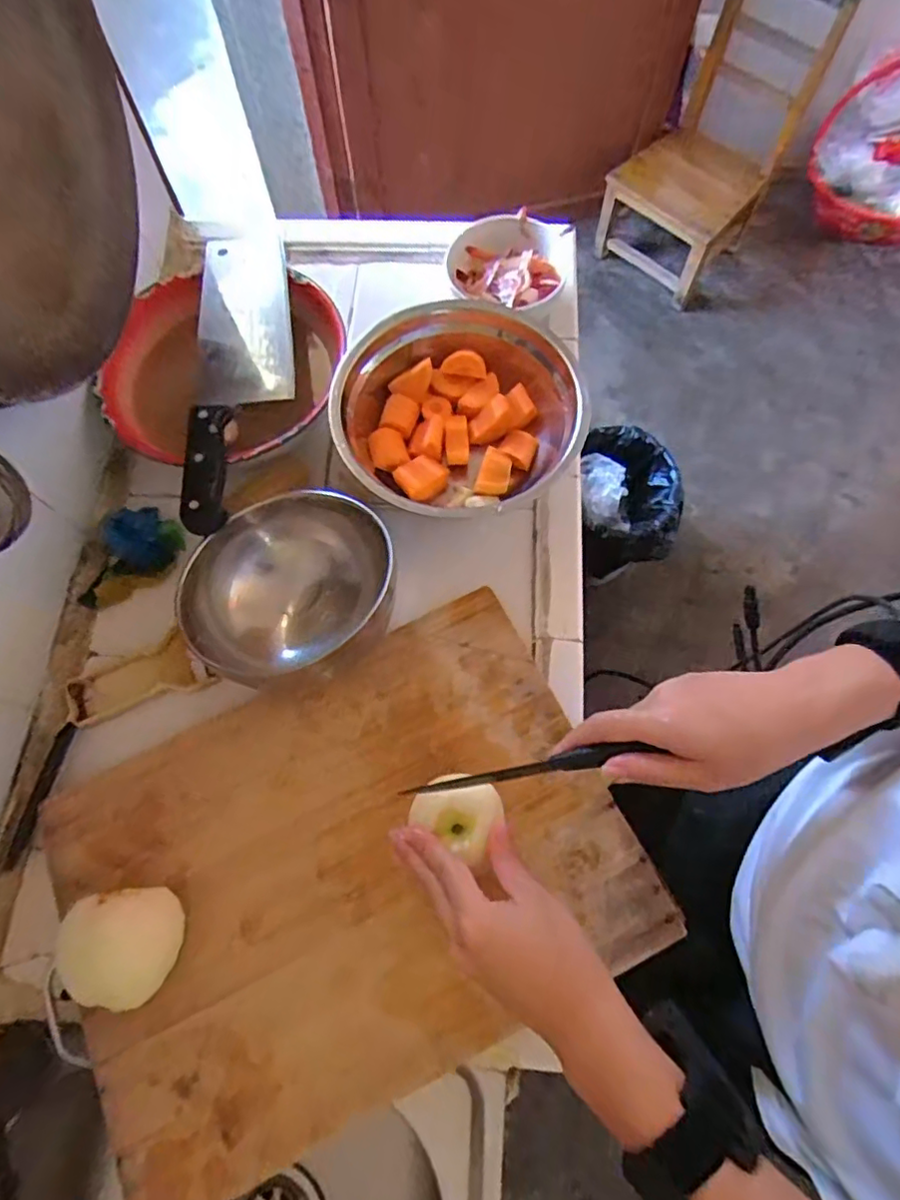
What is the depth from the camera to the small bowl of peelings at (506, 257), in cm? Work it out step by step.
Opposite edges: (446, 272), (563, 273)
Actual size across the line of sight ≈ 11.1 cm
Apparent size = sqrt((563 - 446)^2 + (273 - 272)^2) = 117 px
Focal length ≈ 600 px
Depth = focal length * actual size / apparent size = 600 * 11.1 / 117 = 56.9 cm
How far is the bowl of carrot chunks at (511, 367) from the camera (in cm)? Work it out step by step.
Opposite edges: (328, 412), (588, 412)
Actual size across the line of sight ≈ 22.9 cm
Apparent size = 588 - 328 = 260 px
Depth = focal length * actual size / apparent size = 600 * 22.9 / 260 = 52.8 cm
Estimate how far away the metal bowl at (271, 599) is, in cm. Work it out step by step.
Opposite edges: (177, 589), (393, 587)
Actual size across the line of sight ≈ 16.3 cm
Apparent size = sqrt((393 - 177)^2 + (589 - 587)^2) = 216 px
Depth = focal length * actual size / apparent size = 600 * 16.3 / 216 = 45.3 cm
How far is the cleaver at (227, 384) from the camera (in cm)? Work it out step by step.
Opposite edges: (242, 236), (214, 532)
Actual size across the line of sight ≈ 25.1 cm
Apparent size = sqrt((242 - 214)^2 + (532 - 236)^2) = 297 px
Depth = focal length * actual size / apparent size = 600 * 25.1 / 297 = 50.7 cm
